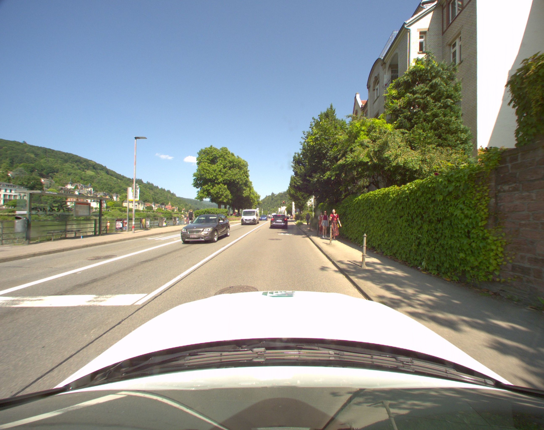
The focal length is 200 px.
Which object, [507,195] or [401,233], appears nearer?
[507,195]

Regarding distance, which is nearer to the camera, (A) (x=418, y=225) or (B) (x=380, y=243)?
(A) (x=418, y=225)

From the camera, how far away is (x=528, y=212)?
3156 mm

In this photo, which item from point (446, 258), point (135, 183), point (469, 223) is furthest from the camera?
point (135, 183)

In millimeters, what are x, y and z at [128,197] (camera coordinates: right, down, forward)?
(-11605, -1280, 16029)

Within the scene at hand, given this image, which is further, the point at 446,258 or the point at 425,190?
the point at 425,190

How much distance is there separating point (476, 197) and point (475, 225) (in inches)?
21.3

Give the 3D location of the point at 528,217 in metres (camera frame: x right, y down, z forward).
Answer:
(3.91, 0.05, 3.15)

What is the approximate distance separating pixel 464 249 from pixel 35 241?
16.9 m

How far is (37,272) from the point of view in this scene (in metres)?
5.55

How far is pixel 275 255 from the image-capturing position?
7.26 meters

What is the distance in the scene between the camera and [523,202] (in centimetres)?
321

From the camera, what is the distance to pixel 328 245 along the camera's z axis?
361 inches

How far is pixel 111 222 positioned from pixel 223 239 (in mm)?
9860

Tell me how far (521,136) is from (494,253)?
6.82 feet

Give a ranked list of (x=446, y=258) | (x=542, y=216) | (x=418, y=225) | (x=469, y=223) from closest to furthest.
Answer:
(x=542, y=216)
(x=469, y=223)
(x=446, y=258)
(x=418, y=225)

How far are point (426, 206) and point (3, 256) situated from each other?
42.8 ft

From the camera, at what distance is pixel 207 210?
35255mm

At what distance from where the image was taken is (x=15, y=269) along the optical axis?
577 centimetres

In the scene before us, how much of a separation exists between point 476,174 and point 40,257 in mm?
12904

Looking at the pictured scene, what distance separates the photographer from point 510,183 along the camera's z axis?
340cm

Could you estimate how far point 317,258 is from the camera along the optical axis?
6808 millimetres

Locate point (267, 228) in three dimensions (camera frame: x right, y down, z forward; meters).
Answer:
(-0.77, 1.44, 19.92)
